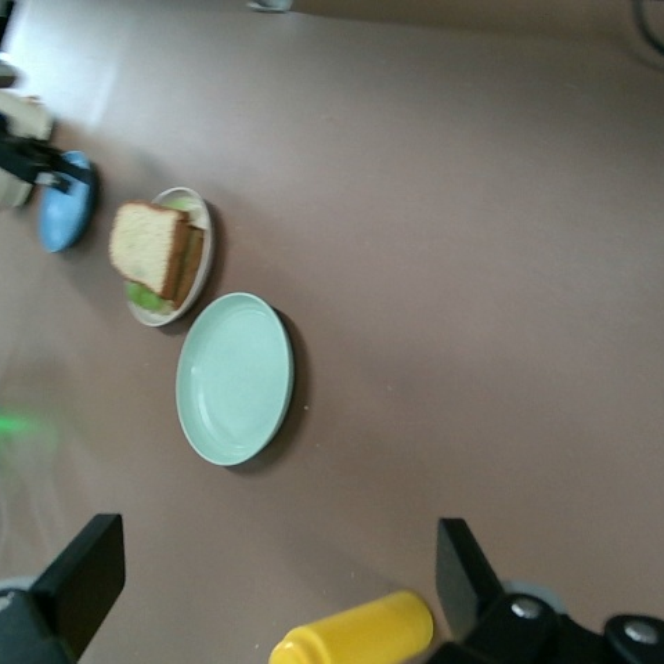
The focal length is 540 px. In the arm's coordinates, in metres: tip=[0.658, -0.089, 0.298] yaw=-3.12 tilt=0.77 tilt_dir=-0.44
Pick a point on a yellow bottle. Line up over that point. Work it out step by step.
Yellow bottle: pixel (386, 630)
Spot straight below the gripper: (572, 475)
Error right in the image ≈ -0.121 m
Error up in the image ≈ -0.111 m
Image right, in the arm's axes = (cos(yaw), sin(yaw)) = (cos(-3.12), sin(-3.12)) = (-1.000, -0.022)
Image up, in the arm's axes = (-sin(yaw), cos(yaw)) = (0.022, -1.000)
Move = error right × image right + error up × image up = -0.121 × (-1.000, -0.022) + (-0.111) × (0.022, -1.000) = (0.119, 0.114) m
Target = tip + move = (0.658, -0.089) + (0.119, 0.114) = (0.777, 0.025) m
Length of the move = √(0.119² + 0.114²) = 0.165 m
Lined up before the move (within 0.02 m)? 0.165 ≥ 0.02, so no
